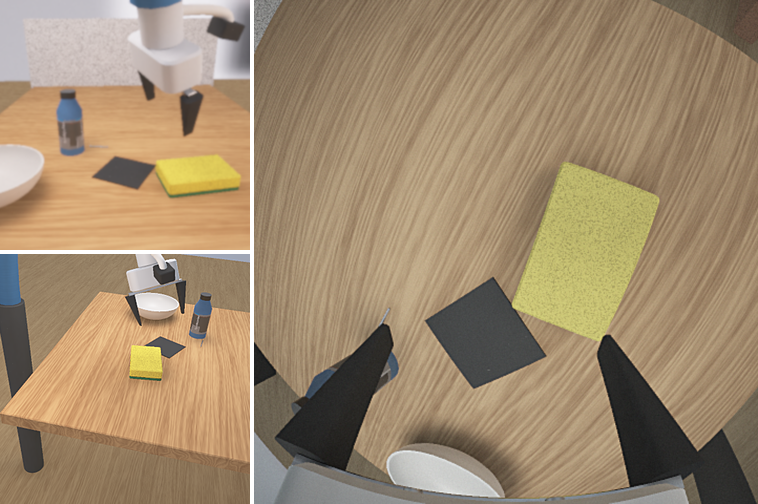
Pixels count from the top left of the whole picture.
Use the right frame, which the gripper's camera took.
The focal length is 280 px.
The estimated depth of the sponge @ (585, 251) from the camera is 19.1 cm.
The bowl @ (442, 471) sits 29.3 cm from the camera.
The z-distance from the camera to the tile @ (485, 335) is 24.7 cm.
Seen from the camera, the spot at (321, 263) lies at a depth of 29.4 cm.
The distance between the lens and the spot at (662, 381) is 21.3 cm.
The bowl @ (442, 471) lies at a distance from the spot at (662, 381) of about 30.0 cm.
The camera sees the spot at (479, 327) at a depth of 24.7 cm.
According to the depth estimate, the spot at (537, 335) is 23.7 cm from the camera.
